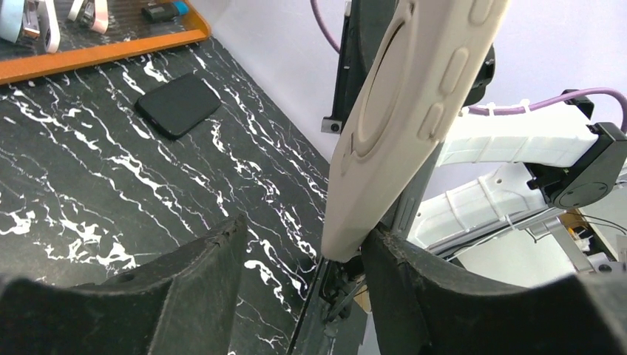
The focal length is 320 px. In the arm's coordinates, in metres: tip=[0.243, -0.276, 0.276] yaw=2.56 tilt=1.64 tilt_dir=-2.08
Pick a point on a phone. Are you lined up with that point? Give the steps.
Phone: pixel (181, 103)
Where the gripper would land if lowered straight down: (302, 218)
Gap right in the image ≈ -0.039 m
Gap up in the image ≈ 0.351 m
Image right, in the arm's axes = (cos(yaw), sin(yaw)) = (cos(2.56), sin(2.56)) = (-0.836, 0.549)
Image up, in the arm's axes = (-sin(yaw), cos(yaw)) = (-0.549, -0.836)
Move = gap right * image right + gap up * image up = -0.039 * (-0.836, 0.549) + 0.351 * (-0.549, -0.836) = (-0.160, -0.315) m
Goal = tip + move = (0.243, -0.276) + (-0.160, -0.315) = (0.083, -0.591) m
Length of the move = sqrt((-0.160)^2 + (-0.315)^2) = 0.353 m
Lined up (within 0.02 m)? 0.353 >= 0.02, so no
